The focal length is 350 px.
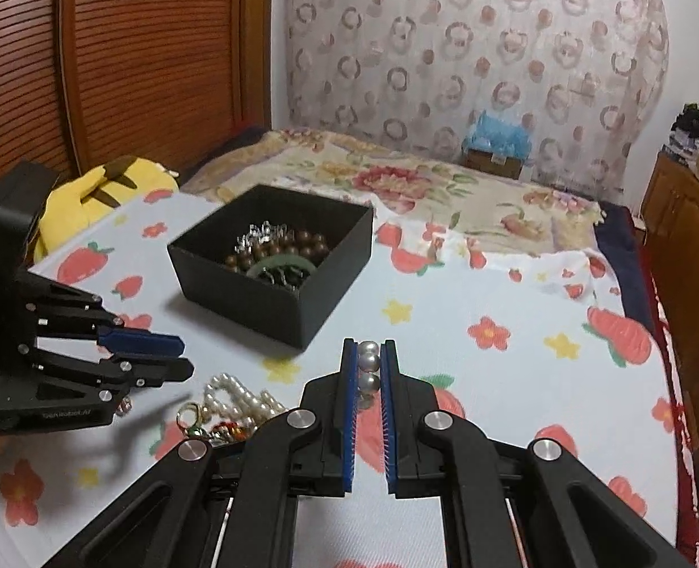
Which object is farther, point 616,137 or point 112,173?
point 616,137

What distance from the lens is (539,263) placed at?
2.475 ft

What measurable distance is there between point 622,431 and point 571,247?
2.843 ft

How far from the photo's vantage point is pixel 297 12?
172.6 centimetres

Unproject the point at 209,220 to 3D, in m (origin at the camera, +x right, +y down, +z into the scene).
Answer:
(-0.125, -0.055, 0.291)

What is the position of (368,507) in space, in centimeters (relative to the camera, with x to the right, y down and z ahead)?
(0.9, 12.3, 16.4)

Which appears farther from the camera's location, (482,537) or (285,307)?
(285,307)

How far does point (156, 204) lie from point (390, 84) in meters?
1.83

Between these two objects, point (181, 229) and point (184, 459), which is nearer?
point (184, 459)

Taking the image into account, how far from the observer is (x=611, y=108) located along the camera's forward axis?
131.5 centimetres

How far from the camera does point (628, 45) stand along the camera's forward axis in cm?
106.0

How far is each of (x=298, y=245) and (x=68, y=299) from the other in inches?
8.20

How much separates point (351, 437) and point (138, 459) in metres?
0.18

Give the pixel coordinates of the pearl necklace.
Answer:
(369, 365)

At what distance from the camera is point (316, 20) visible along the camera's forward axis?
172.6 centimetres

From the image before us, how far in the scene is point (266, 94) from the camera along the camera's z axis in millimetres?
2086

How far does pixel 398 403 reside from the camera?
0.09 metres

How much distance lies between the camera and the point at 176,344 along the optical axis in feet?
0.70
